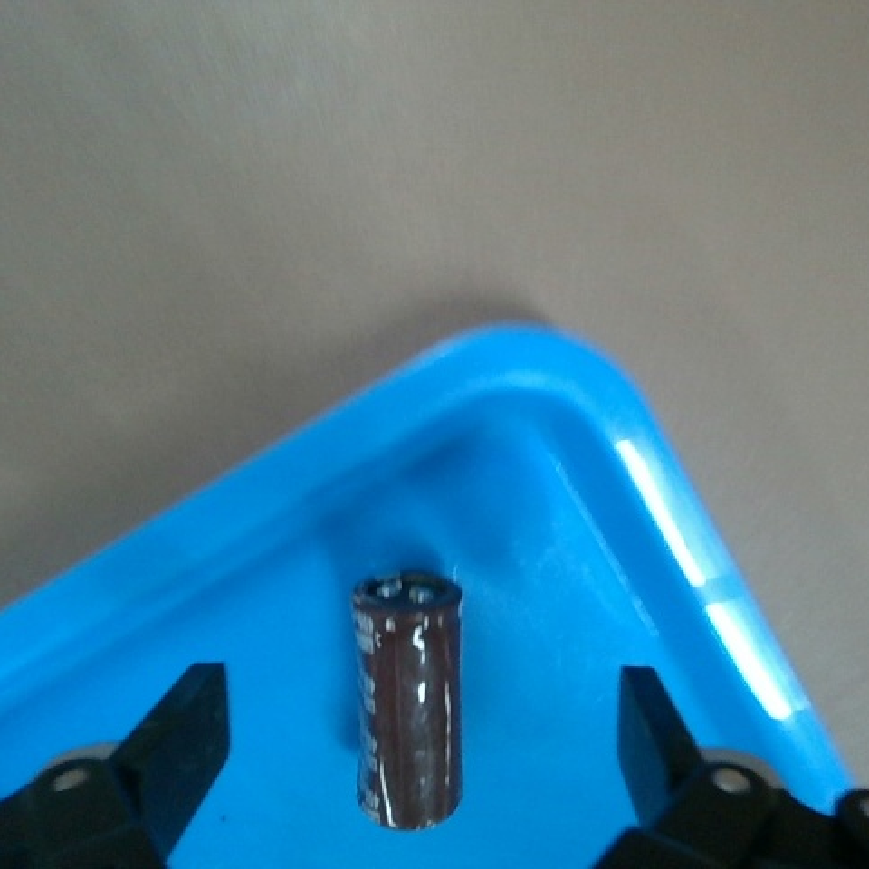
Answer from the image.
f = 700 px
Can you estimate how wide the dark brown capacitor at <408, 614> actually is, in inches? 1.0 in.
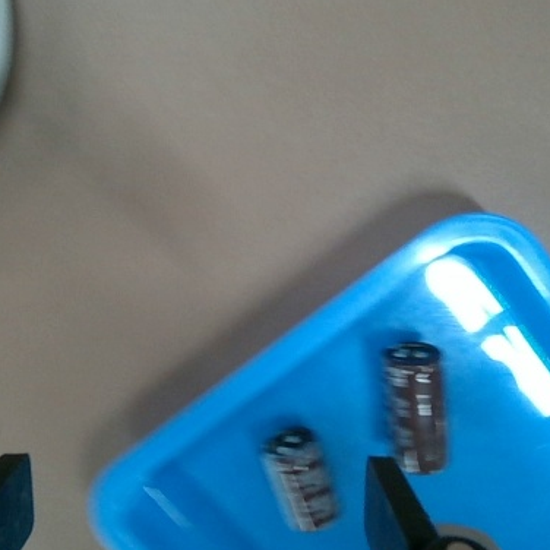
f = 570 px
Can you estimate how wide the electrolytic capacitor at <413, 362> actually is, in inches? 1.0 in.
